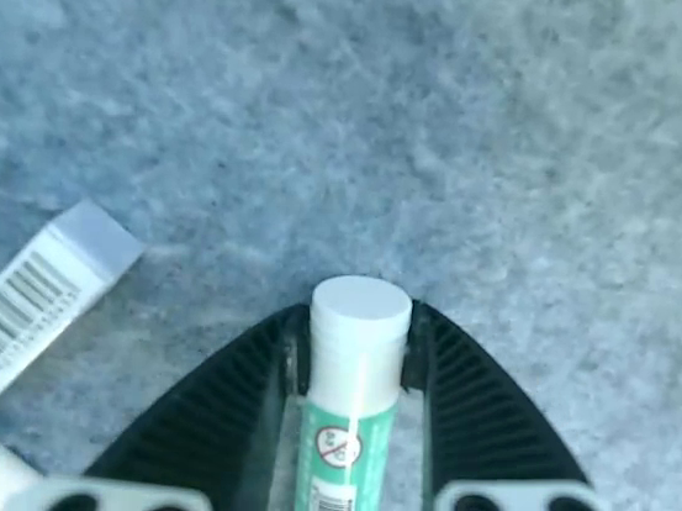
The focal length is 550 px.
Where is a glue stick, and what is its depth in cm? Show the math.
Position in the image: (359, 322)
Opposite edges: (309, 391), (396, 399)
Span in pixels = √((396 - 309)² + (399 - 391)²) = 87 px
Actual span ≈ 1.8 cm
Depth = focal length · actual span / span in pixels = 550 · 1.8 / 87 = 11.4 cm
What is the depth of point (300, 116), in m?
0.11
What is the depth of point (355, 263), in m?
0.12
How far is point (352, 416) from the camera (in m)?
0.11
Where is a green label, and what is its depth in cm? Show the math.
Position in the image: (343, 454)
Opposite edges: (298, 455), (385, 461)
Span in pixels = √((385 - 298)² + (461 - 455)²) = 87 px
Actual span ≈ 1.8 cm
Depth = focal length · actual span / span in pixels = 550 · 1.8 / 87 = 11.4 cm
